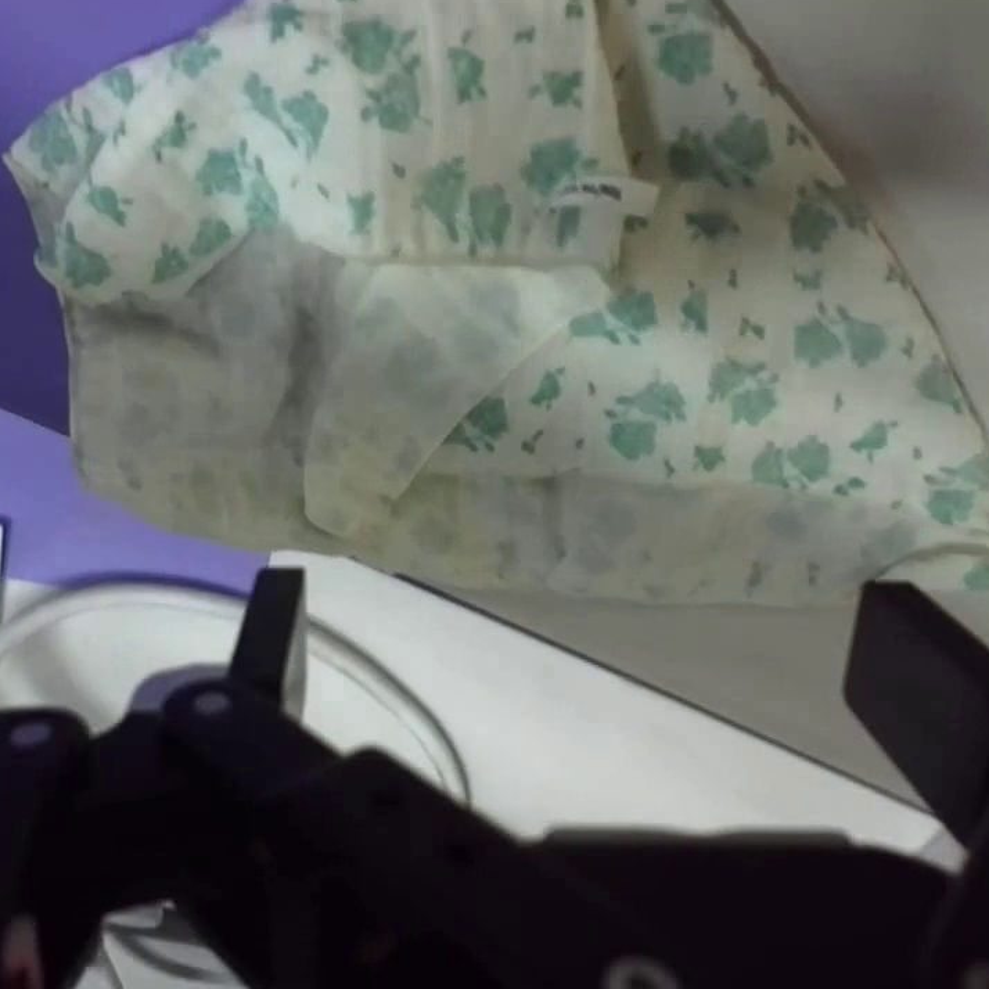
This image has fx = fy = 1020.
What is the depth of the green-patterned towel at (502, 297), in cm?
29.5
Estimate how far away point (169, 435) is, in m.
0.287
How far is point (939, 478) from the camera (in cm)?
32.9
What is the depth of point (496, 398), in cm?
31.8
